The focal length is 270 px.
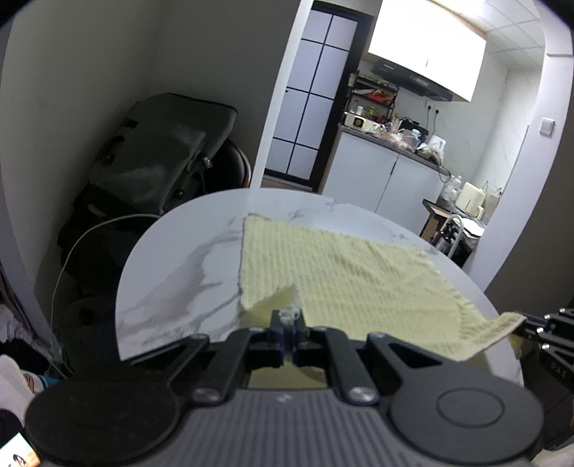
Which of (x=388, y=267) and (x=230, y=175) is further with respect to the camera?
(x=230, y=175)

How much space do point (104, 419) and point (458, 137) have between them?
2.925 metres

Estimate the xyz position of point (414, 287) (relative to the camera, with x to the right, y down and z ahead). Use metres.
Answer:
(0.185, 0.047, 0.344)

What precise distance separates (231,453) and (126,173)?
72.8 centimetres

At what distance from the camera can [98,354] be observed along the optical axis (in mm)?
611

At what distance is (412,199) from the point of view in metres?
2.024

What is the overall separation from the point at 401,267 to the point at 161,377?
38.7 centimetres

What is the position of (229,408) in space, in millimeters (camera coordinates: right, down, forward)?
(-13, 36, 54)

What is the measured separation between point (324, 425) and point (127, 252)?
2.051 feet

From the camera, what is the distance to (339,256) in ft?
1.166

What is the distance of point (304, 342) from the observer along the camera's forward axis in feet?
0.344

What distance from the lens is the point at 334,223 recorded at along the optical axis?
17.80 inches

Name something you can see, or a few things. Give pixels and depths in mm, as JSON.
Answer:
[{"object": "dark bag", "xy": [158, 151], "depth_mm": 616}, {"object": "round marble desk", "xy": [172, 287], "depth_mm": 234}, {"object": "towel", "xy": [344, 280], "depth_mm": 313}]

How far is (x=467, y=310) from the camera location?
0.330 m

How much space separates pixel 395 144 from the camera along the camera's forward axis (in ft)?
5.985

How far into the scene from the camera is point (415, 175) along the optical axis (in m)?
1.905

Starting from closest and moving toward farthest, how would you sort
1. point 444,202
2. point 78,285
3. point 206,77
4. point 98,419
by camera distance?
point 98,419
point 78,285
point 206,77
point 444,202

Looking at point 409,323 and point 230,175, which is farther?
point 230,175
